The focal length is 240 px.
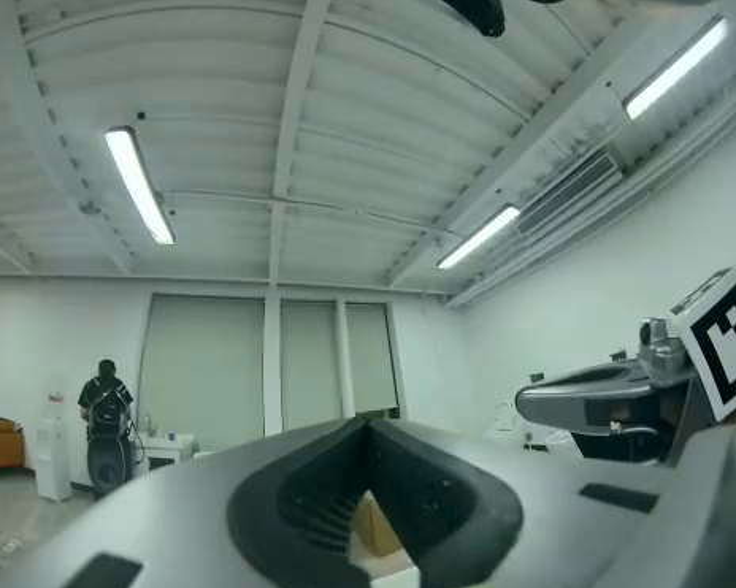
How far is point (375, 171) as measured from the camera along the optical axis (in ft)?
6.75

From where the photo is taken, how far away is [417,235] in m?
3.03

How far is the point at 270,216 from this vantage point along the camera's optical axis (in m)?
2.40

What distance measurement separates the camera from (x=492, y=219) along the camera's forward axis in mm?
2310

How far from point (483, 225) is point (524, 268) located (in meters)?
1.57

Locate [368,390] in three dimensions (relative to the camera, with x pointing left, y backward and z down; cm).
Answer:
(-1.1, -342.7, 145.1)

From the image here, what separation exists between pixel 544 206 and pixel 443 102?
186.6 centimetres

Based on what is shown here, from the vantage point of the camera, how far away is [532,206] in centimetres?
250.1

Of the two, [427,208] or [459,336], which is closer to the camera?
[427,208]

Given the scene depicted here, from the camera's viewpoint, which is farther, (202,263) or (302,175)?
(202,263)

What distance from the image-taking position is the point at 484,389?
3.90 meters

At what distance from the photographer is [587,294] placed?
246.7 cm

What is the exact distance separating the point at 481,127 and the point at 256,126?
1.76m

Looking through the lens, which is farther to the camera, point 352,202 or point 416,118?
point 352,202

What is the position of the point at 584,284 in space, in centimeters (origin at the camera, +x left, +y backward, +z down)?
(-284.3, -251.6, -14.0)

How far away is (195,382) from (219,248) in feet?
5.87

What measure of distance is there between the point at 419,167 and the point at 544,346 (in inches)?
118.79

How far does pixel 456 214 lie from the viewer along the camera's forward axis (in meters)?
2.47

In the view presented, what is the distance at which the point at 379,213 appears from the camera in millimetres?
2602

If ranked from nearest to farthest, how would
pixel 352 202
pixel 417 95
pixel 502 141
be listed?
pixel 417 95
pixel 502 141
pixel 352 202

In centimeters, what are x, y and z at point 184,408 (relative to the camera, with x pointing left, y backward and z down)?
(234.7, -245.1, 145.1)

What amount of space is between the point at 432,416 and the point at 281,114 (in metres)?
4.13

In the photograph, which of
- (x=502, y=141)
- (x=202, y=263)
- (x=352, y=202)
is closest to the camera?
(x=502, y=141)
